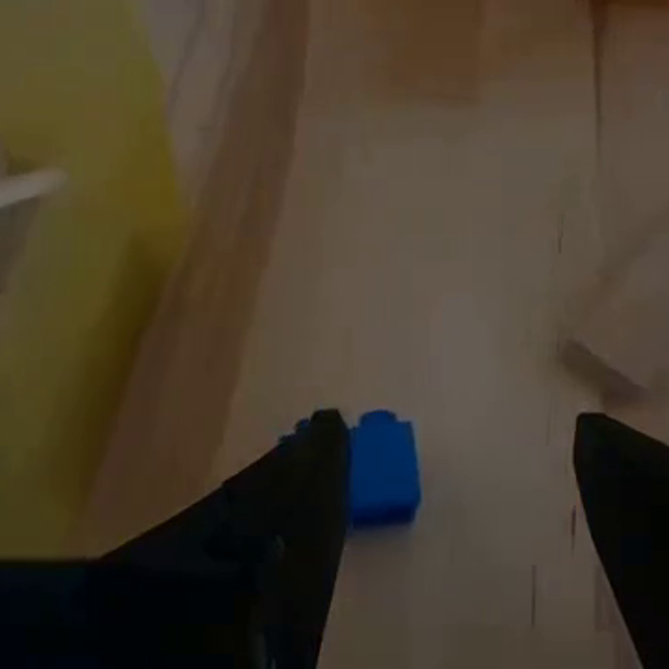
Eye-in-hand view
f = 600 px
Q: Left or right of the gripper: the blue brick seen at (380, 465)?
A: left
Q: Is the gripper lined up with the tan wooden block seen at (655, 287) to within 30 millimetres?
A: No
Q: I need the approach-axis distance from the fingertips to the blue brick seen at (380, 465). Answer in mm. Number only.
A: 24
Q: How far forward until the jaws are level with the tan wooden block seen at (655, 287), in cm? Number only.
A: 8.4
